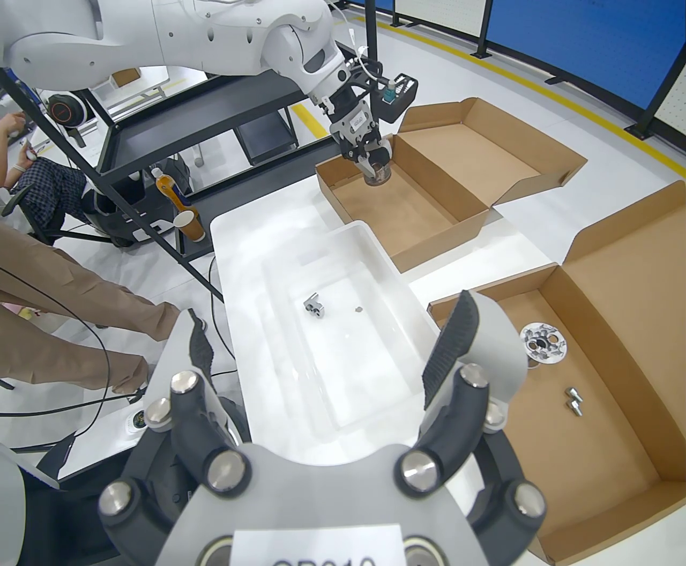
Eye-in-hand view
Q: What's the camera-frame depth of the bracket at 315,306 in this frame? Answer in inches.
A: 18.2 in
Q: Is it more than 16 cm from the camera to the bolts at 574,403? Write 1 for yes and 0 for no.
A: 1
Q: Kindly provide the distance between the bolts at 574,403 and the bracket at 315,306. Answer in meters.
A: 0.401 m
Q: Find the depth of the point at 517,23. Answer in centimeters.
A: 155.3 cm
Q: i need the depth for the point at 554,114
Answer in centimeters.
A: 145.5 cm
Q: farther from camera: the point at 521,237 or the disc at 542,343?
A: the point at 521,237
